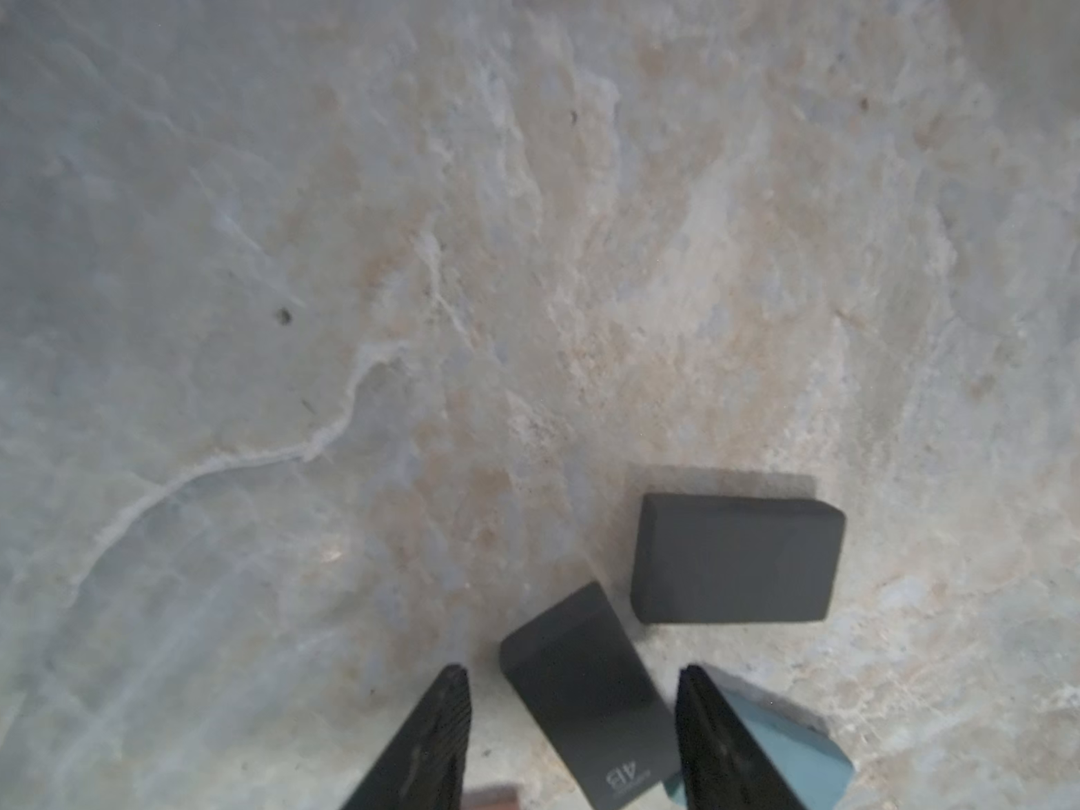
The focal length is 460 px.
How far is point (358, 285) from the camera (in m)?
0.08
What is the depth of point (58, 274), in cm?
7.4
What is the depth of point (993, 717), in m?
0.14
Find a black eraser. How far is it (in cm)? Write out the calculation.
Position in the image: (734, 558)
Edge pixels: (735, 622), (740, 497)
Size in the image = √((740 - 735)² + (622 - 497)²) = 125 px
Physical size ≈ 2.6 cm
Distance from the camera = focal length × physical size / size in the image = 460 × 2.6 / 125 = 9.6 cm
